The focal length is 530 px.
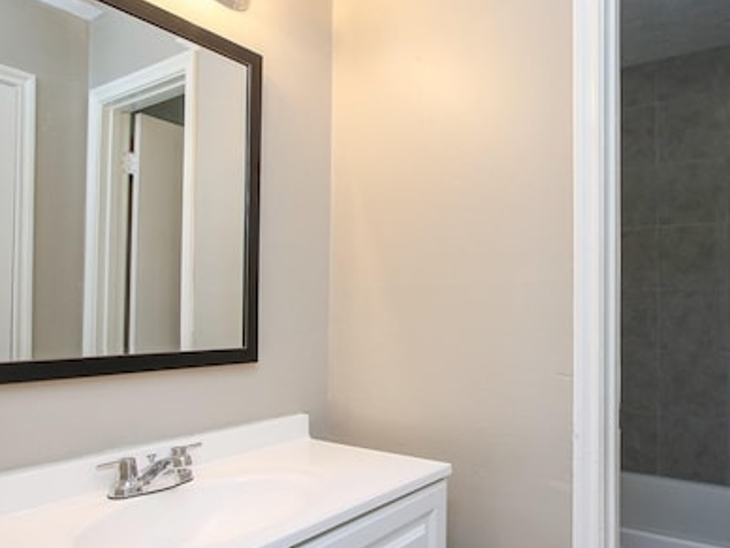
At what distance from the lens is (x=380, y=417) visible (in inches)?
59.6

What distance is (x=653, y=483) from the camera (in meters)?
2.40

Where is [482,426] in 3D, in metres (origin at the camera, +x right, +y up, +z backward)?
(0.30, -0.39, -1.30)

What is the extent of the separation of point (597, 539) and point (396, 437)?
58 centimetres

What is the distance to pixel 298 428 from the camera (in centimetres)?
151

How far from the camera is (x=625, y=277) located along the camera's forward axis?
8.53 feet

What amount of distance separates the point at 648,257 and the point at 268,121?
6.62 feet

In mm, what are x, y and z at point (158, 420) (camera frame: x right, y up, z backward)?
(-450, -333, -1262)

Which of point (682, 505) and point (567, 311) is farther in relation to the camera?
point (682, 505)

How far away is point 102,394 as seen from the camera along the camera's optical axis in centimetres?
118

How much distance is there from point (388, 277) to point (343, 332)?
0.77 feet

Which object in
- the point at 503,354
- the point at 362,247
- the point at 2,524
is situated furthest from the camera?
the point at 362,247

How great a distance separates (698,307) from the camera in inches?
92.9

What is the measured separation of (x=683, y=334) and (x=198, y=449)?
7.39ft

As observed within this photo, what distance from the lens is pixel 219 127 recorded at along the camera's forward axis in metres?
1.42

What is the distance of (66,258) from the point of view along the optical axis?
116 cm

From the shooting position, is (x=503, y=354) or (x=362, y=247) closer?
(x=503, y=354)

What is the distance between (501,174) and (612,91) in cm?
31

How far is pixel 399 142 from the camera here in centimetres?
151

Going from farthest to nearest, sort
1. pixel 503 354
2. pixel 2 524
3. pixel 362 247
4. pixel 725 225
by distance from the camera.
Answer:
1. pixel 725 225
2. pixel 362 247
3. pixel 503 354
4. pixel 2 524

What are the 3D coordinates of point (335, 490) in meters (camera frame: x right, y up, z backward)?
(-0.05, -0.43, -1.05)

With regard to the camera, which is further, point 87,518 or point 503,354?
point 503,354
